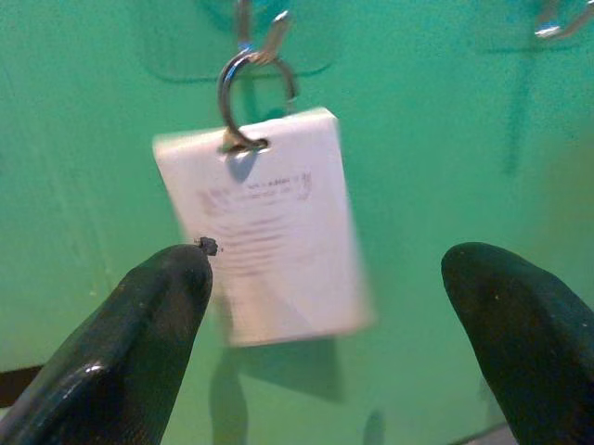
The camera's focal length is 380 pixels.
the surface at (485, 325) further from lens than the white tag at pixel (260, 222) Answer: no
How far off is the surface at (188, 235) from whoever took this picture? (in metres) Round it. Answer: 0.12 metres
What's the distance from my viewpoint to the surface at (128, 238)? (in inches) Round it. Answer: 5 inches
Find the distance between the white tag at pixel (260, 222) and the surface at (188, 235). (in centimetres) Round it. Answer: 2 centimetres
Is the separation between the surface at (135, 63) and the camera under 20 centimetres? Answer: yes
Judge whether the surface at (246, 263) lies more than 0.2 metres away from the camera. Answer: no
